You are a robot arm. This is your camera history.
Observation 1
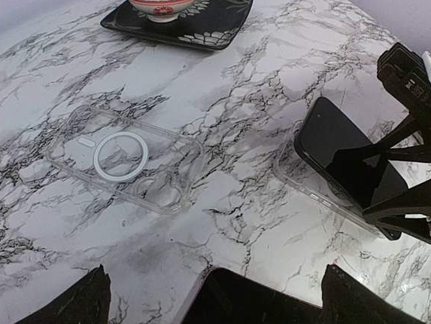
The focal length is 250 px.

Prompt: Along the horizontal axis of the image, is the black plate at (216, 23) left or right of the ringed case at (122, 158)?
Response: Right.

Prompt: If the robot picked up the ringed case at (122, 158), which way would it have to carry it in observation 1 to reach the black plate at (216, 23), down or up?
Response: Up.

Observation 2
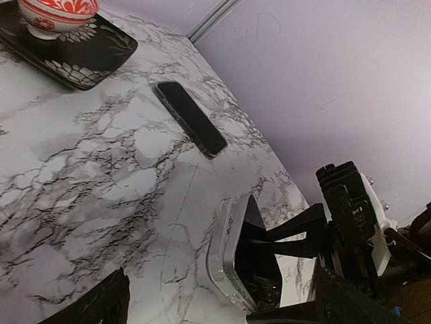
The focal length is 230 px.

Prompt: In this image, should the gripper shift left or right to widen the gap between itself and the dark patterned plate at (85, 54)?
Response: Right.

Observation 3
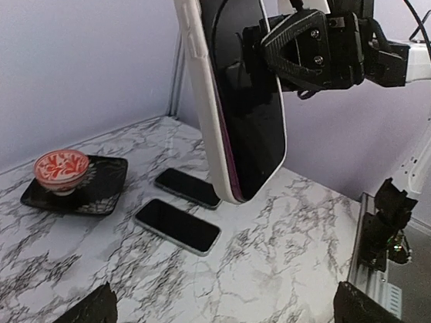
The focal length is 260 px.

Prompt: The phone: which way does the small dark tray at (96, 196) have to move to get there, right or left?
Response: Right.

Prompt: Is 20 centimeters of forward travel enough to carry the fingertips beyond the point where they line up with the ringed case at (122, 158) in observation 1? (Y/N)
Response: Y.

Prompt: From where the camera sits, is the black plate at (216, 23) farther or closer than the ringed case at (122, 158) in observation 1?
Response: Farther.

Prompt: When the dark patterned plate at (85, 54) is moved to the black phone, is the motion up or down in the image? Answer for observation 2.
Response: Down.

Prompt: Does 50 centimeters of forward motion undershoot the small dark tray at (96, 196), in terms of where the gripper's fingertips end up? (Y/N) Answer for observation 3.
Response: N.

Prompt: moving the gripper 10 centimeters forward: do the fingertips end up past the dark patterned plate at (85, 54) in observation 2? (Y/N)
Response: N.

